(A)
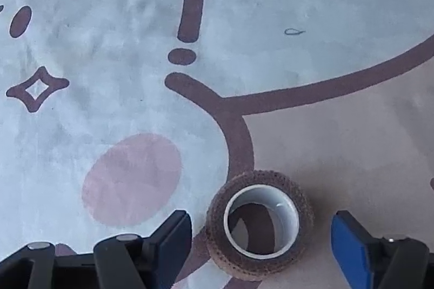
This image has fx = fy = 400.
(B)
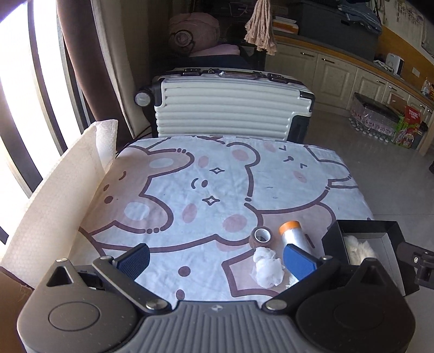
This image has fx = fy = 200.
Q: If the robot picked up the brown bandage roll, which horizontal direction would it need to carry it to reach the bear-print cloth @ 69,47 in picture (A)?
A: Left
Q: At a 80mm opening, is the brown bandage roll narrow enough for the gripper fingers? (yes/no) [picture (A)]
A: Yes
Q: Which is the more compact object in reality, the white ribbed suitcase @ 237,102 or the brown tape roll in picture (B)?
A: The brown tape roll
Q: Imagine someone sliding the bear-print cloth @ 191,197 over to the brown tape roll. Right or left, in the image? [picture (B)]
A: Right
